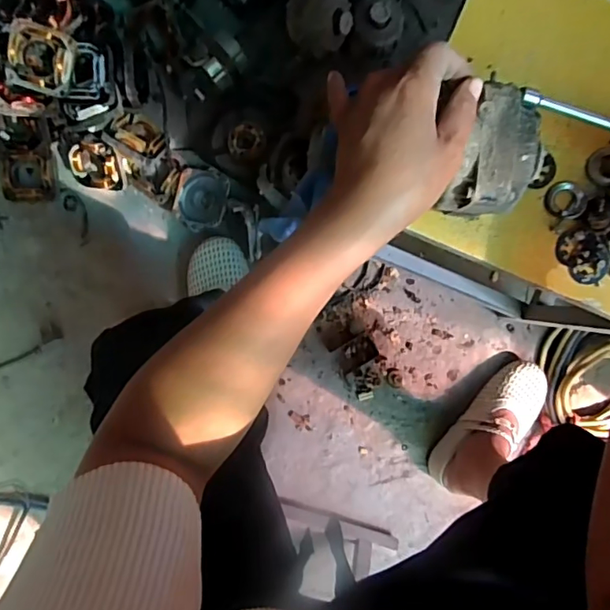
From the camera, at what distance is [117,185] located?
834 mm

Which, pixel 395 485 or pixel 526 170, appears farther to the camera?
pixel 395 485

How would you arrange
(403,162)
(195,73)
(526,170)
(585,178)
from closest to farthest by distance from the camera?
(403,162)
(526,170)
(585,178)
(195,73)

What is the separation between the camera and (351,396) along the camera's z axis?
87.1 cm

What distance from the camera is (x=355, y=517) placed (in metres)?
0.848

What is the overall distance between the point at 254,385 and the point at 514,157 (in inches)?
9.19

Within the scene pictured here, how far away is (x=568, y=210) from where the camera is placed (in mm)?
439

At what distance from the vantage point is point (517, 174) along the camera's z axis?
360 millimetres

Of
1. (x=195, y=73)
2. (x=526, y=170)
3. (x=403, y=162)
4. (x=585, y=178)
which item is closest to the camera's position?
(x=403, y=162)

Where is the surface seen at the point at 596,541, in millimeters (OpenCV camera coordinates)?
(215, 175, 366)

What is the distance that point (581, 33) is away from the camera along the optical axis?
43.5cm

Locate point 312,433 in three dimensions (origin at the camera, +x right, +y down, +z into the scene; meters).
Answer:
(0.014, 0.219, 0.863)

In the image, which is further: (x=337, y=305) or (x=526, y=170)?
(x=337, y=305)

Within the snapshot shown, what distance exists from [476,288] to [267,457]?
0.435 m

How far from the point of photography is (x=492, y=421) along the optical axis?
81.8 cm

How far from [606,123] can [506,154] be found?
7.8 centimetres

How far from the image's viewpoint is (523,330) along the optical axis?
0.894m

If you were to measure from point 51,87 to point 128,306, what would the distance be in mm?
333

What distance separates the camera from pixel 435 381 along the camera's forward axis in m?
0.875

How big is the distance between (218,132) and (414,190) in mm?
621

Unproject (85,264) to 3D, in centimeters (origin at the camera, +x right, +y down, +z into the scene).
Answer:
(-35.9, -6.4, 86.2)

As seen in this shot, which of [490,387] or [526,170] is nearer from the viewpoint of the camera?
[526,170]

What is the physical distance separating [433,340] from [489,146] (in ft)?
1.826
